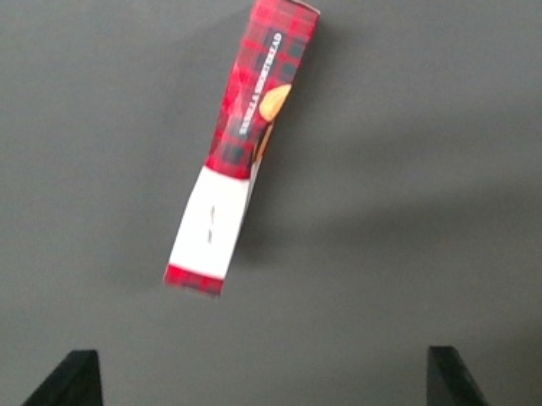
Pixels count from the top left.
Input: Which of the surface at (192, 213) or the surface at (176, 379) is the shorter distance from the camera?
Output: Closer: the surface at (192, 213)
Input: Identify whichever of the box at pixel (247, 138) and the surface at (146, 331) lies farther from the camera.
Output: The surface at (146, 331) is further away.
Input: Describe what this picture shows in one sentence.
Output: A narrow red plaid and white box of vanilla shortbread lies on a plain grey surface, with two dark gripper fingertips at the bottom edge.
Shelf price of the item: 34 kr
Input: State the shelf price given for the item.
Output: The shelf price is 34 kr.
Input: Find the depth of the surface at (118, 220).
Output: Somewhere near 487 millimetres.
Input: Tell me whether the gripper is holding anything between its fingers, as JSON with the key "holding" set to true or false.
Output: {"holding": false}
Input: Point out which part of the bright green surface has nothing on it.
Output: The surface is grey, not bright green, and it's empty on the left and right sides.
